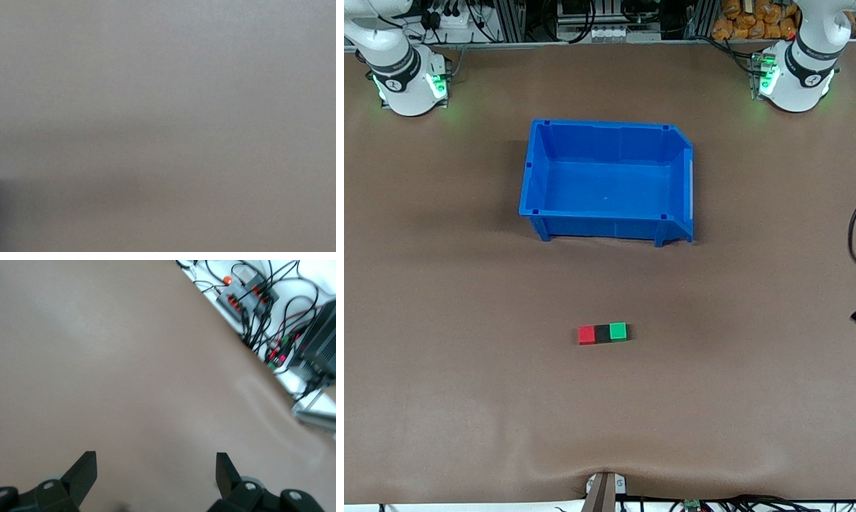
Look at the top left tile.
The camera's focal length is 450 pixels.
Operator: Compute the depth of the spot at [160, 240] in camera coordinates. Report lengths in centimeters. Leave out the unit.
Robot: 70.8
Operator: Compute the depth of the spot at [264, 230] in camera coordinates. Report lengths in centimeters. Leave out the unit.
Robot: 69.8
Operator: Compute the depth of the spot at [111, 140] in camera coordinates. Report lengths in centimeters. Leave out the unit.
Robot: 68.2
